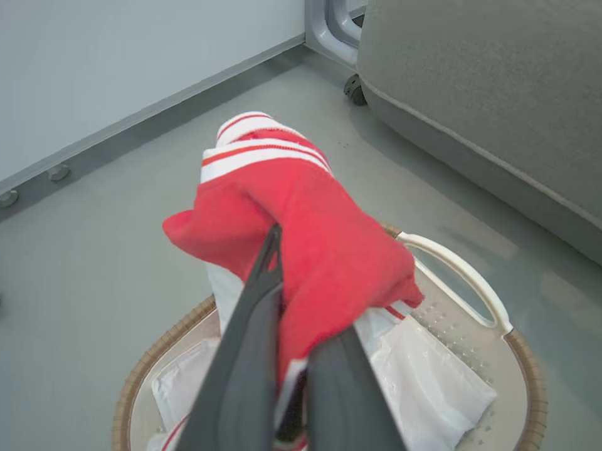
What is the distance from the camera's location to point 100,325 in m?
0.40

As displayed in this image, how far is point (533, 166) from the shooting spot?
36.7cm

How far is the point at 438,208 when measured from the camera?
1.647 ft

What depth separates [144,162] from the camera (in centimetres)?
57.8

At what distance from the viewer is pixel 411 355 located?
12.51 inches

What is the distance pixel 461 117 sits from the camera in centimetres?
40.1

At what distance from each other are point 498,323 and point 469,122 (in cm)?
26.2

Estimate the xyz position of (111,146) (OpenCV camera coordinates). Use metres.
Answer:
(-0.389, -0.165, 0.604)

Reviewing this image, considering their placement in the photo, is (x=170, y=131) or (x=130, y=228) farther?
(x=170, y=131)

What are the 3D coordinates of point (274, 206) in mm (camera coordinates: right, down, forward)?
(-9, -6, 101)

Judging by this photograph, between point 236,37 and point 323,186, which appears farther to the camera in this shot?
point 236,37

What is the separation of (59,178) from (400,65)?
63.3 cm

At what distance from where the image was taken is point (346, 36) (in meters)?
0.68

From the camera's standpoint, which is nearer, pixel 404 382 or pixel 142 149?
pixel 404 382

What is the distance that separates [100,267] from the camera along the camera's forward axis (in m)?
0.45

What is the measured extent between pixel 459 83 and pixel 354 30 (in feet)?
1.34

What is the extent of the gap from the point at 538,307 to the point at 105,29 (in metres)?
0.72

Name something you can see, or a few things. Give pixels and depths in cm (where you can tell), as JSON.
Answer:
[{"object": "red garment", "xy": [319, 238]}, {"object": "basket", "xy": [526, 369], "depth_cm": 23.6}]
